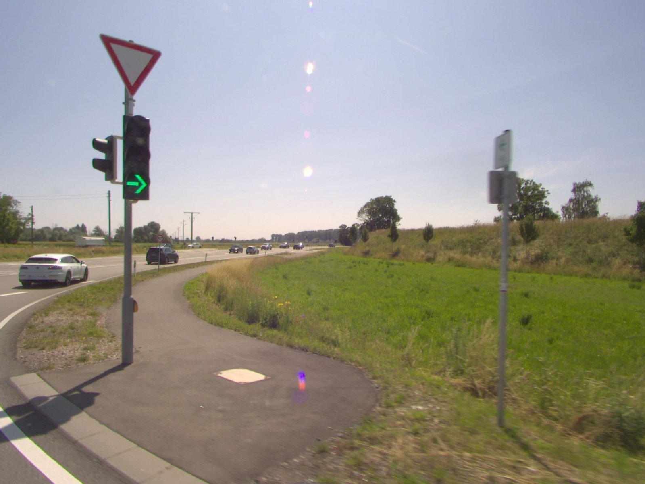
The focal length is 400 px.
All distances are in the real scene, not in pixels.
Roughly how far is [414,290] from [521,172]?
912 inches

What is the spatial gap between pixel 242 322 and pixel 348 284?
60.4ft

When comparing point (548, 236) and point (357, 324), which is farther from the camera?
point (548, 236)

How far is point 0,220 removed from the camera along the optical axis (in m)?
40.6

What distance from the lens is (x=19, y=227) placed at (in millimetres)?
41768

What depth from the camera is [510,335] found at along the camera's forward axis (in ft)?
46.3

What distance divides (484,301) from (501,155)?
19900 mm

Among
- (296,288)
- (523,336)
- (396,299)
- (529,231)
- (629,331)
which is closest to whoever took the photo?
(523,336)

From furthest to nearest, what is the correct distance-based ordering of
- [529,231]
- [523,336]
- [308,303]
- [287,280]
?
[529,231]
[287,280]
[308,303]
[523,336]

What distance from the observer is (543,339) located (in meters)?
13.7

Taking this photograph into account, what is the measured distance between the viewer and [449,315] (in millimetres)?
16692

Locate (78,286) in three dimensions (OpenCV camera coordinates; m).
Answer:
(-11.18, 1.94, 17.53)

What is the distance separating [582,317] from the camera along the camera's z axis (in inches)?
714

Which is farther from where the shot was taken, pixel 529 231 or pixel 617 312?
pixel 529 231

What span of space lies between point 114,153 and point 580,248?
4857 cm

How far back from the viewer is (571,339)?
13.7 m

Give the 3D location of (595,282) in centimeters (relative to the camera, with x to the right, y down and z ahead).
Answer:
(2287, 335, 3458)

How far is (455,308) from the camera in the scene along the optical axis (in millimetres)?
19008

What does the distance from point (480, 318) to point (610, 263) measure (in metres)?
30.6

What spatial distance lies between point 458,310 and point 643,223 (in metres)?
28.1

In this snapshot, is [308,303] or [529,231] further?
[529,231]

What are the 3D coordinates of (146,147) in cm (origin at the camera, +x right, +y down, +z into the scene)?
(-249, -128, 549)

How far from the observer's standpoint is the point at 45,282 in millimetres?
18032
